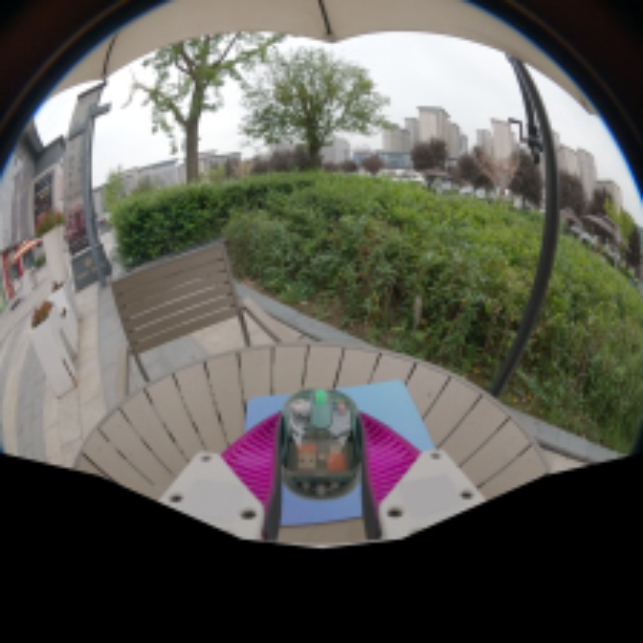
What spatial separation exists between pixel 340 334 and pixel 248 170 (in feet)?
16.14

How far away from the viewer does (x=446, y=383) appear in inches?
15.72

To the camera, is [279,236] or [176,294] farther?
[279,236]

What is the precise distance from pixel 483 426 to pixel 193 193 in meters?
3.46

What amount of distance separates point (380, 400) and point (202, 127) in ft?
18.83

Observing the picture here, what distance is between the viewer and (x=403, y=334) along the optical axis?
5.274 ft

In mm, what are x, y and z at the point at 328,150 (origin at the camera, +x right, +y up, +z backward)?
(164, 4118, -5082)

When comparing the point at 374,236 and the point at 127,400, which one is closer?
the point at 127,400

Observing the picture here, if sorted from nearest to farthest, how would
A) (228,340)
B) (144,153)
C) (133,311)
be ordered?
(133,311), (228,340), (144,153)

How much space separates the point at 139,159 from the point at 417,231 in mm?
5253

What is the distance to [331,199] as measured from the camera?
2433 mm

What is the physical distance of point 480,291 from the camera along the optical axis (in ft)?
3.85

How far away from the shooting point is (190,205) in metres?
2.63

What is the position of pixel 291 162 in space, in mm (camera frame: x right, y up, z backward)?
(-739, 3837, -5188)

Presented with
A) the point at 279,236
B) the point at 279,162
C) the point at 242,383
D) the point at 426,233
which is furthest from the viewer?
the point at 279,162

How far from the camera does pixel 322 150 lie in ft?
16.55

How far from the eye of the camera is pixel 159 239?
2513 mm

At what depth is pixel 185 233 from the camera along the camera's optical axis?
108.09 inches

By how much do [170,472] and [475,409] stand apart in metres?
0.48

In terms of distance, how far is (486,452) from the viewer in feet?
0.88

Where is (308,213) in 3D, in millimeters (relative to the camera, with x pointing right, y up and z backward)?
(-131, 1051, -2321)

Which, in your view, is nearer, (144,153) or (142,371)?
(142,371)

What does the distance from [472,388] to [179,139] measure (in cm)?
587.2
